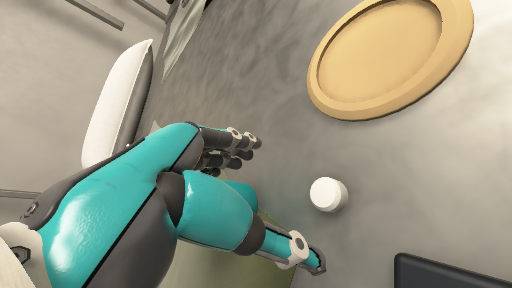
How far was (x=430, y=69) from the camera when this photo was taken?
0.148 meters

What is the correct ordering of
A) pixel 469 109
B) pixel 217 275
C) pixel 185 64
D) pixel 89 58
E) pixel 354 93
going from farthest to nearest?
pixel 89 58
pixel 185 64
pixel 217 275
pixel 354 93
pixel 469 109

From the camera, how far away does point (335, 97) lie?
0.208 meters

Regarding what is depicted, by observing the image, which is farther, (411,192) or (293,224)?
(293,224)

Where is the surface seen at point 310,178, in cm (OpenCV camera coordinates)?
(5.7, 3.6, 20.6)

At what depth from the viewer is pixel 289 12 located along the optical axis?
0.319 meters

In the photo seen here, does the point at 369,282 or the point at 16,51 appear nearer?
the point at 369,282

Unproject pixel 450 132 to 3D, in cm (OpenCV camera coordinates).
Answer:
(13.4, -0.8, 13.6)

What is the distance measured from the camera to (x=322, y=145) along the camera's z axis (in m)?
0.207

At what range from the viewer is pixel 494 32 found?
134 millimetres

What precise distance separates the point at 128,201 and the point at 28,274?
0.017 m

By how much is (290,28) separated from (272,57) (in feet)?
0.160

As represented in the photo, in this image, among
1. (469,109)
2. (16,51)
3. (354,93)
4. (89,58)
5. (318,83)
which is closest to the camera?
(469,109)

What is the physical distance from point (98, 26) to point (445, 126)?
2.306 meters

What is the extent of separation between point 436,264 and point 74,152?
6.653 feet

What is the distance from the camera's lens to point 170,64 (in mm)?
862

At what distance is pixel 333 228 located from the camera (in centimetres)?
17.5

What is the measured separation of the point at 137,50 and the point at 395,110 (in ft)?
3.984

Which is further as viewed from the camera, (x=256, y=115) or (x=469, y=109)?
(x=256, y=115)

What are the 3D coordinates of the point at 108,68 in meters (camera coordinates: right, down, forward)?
(-1.251, -0.640, 1.676)

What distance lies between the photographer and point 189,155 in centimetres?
6.9

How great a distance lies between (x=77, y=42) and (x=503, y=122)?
225.5 cm

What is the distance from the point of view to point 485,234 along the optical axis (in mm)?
113
